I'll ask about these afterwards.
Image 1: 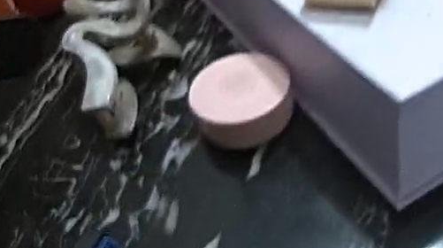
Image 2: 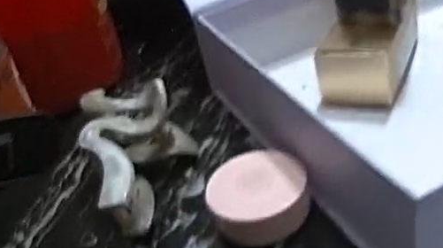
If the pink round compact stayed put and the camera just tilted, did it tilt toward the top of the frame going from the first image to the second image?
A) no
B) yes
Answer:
B)
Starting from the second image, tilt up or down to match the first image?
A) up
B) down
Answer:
B)
